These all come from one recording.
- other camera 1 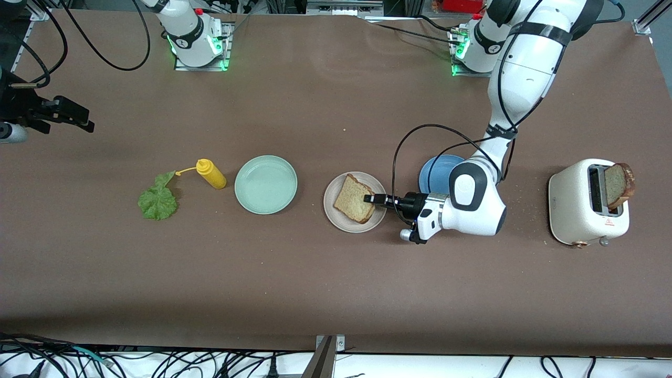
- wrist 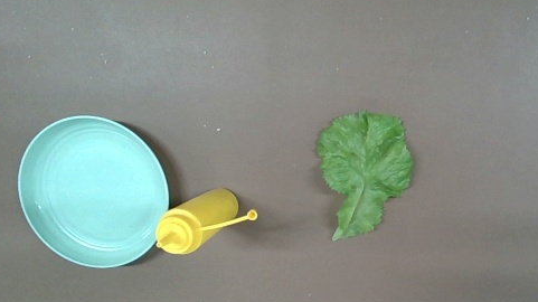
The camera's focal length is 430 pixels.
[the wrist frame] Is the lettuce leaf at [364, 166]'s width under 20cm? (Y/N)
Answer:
Y
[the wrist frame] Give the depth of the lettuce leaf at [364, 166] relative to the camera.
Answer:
It's 54.0cm away.
